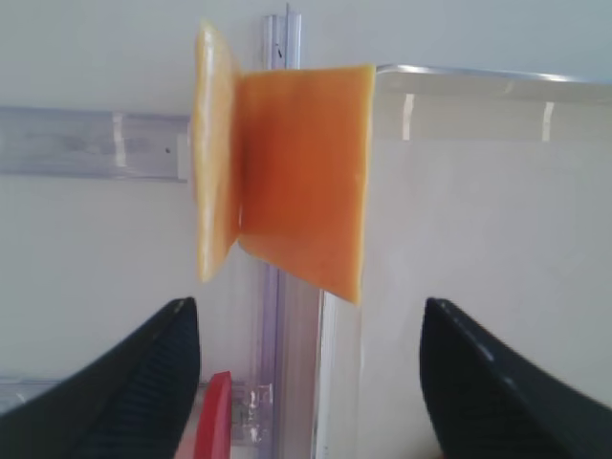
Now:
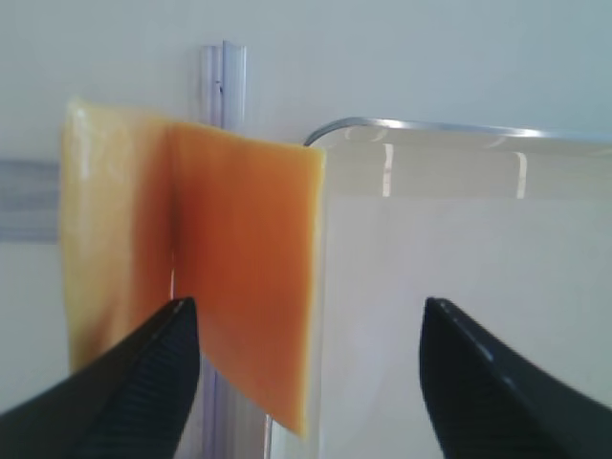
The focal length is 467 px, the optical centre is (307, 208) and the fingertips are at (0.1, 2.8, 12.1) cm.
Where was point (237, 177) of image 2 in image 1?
[302, 103]
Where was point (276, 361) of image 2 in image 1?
[335, 243]
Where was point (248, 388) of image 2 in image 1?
[308, 273]
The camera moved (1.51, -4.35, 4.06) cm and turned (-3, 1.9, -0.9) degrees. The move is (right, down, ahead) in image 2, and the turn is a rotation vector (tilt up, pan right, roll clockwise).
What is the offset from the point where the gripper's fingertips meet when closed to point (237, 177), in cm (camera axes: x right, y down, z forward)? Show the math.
In image 1: (302, 103)
Lens distortion: small
With the camera's turn undone = (302, 103) rotated by (3, -1.9, 0.9) degrees = (288, 77)
Parallax in y = 77 - 177 = -100 px
Pixels from centre = 77 - 208 = -131 px
Depth = (focal length * move down - pixels from centre * move ahead) / parallax = (467 * (-4.35) - (-131) * 4.06) / (-100) = (-2031.45 - (-531.86)) / (-100) = -1499.59 / (-100) = 15.0 cm
Right of the camera = (x - centre x) * depth / focal length = (237 - 307) * 15.0 / 467 = -2.2 cm
Down from the camera = (y - centre y) * depth / focal length = (177 - 208) * 15.0 / 467 = -1.0 cm
Offset = (right, down, depth) - fingertips = (-2.2, -1.0, 15.0) - (0.1, 2.8, 12.1) = (-2.3, -3.8, 2.9) cm
If I closed now, would that point be between the fingertips? no
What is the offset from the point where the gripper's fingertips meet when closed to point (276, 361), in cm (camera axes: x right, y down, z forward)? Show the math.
In image 1: (335, 243)
Lens distortion: small
With the camera's turn undone = (335, 243) rotated by (3, -1.9, 0.9) degrees = (319, 219)
Parallax in y = 219 - 361 = -142 px
Pixels from centre = 219 - 208 = 11 px
Depth = (focal length * move down - pixels from centre * move ahead) / parallax = (467 * (-4.35) - 11 * 4.06) / (-142) = (-2031.45 - 44.66) / (-142) = -2076.11 / (-142) = 14.6 cm
Right of the camera = (x - centre x) * depth / focal length = (276 - 307) * 14.6 / 467 = -1.0 cm
Down from the camera = (y - centre y) * depth / focal length = (361 - 208) * 14.6 / 467 = 4.8 cm
Offset = (right, down, depth) - fingertips = (-1.0, 4.8, 14.6) - (0.1, 2.8, 12.1) = (-1.1, 2.0, 2.5) cm
If I closed now, would that point be between the fingertips? no
